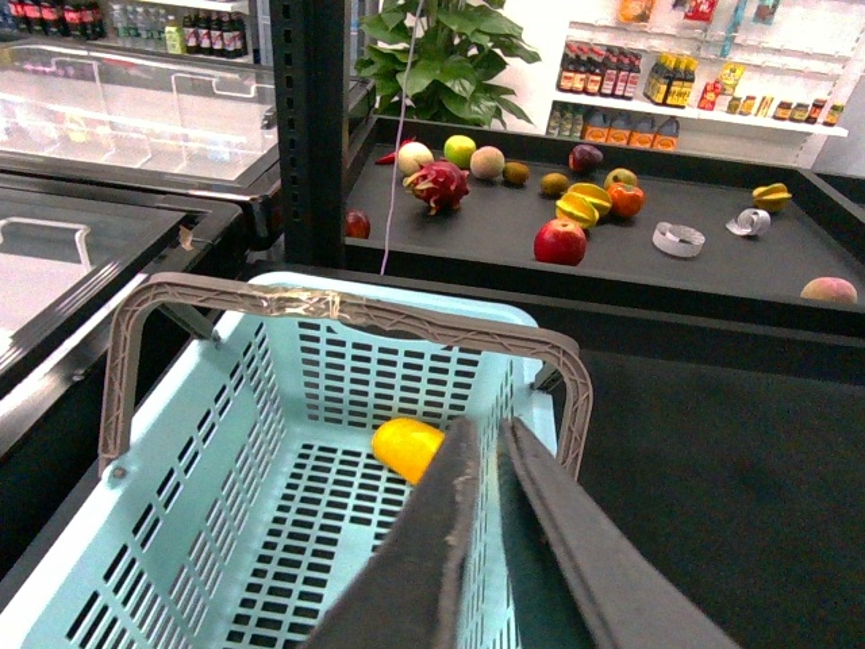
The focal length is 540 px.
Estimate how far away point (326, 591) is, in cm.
47.9
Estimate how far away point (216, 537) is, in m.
0.45
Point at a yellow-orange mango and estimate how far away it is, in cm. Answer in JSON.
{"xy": [407, 446], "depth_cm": 55.7}
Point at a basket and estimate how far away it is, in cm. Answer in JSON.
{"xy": [204, 500], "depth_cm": 42.9}
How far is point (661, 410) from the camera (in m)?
0.73
